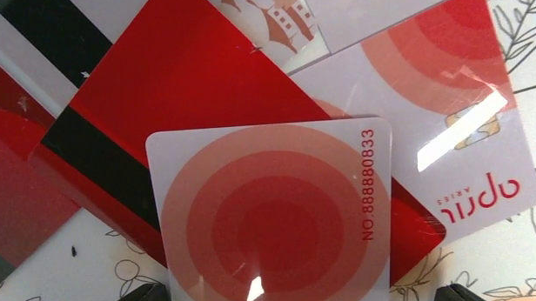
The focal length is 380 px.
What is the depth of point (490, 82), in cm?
8.4
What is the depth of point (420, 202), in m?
0.092
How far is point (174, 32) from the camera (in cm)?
7.8
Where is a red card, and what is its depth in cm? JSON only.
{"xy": [182, 76], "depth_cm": 8.1}
